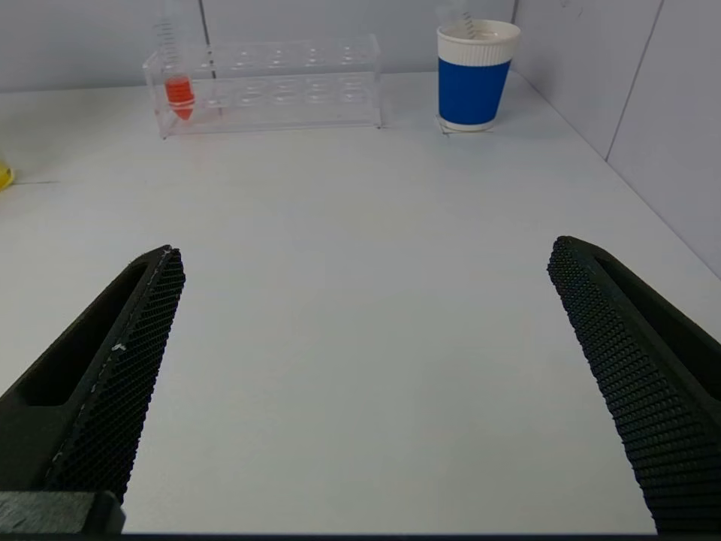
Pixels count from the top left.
- Depth of point (703, 49) from the viewer?
- ~13.4 inches
- Hey, which is nearer the camera, point (254, 182) or point (406, 285)?
- point (406, 285)
- Depth reading at point (308, 193)?
- ~16.5 inches
